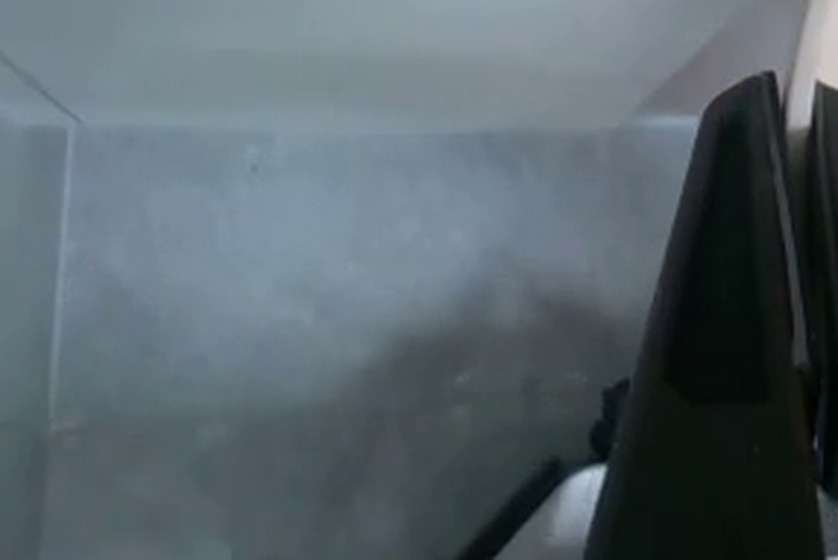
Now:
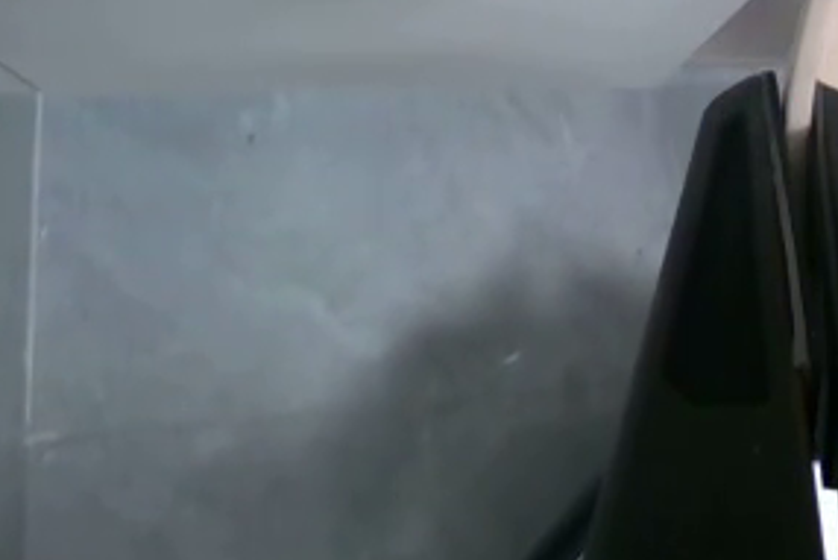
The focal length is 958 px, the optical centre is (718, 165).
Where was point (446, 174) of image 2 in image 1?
[425, 205]
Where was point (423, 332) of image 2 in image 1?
[399, 344]
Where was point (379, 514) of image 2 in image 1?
[355, 503]
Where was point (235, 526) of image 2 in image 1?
[228, 509]
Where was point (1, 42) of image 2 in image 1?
[63, 90]
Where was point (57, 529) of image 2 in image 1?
[72, 507]
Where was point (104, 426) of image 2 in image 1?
[116, 418]
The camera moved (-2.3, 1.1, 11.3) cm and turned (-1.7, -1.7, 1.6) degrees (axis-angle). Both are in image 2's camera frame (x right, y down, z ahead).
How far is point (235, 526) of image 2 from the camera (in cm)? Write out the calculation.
Same point in image 1: (228, 509)
Lens distortion: small
Corrected for the turn = (228, 509) rotated by (1.7, 1.7, -1.6) degrees = (277, 485)
Parallax in x = 277 - 235 = 42 px
Pixels from centre = 277 - 718 = -441 px
Depth = (focal length * move right - pixels from centre * move ahead) / parallax = (958 * (-2.3) - (-441) * 11.3) / 42 = (-2203.4 - (-4983.3)) / 42 = 2779.9 / 42 = 66.2 cm
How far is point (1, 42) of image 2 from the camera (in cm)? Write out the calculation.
Same point in image 1: (63, 90)
Lens distortion: too large to triangulate
Estimated depth: about 47.9 cm
